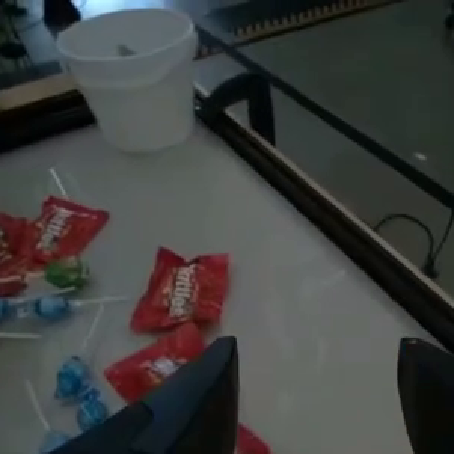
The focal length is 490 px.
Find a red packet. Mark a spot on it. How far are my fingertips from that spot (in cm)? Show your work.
Where the fingertips would meet: pixel (325, 358), depth ≈ 10.9 cm
Red packet: pixel (184, 296), depth ≈ 40.2 cm
Forward = object depth - fingertip depth = 40.2 - 10.9 = 29.3 cm
Right of the fingertips ≈ -8.6 cm
Down from the fingertips ≈ -0.1 cm
Straight-line distance = √(forward² + right² + down²) = √(29.3² + (-8.6)² + (-0.1)²) = 30.5 cm
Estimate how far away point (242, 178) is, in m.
0.532
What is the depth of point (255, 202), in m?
0.502
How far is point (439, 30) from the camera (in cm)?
291.6
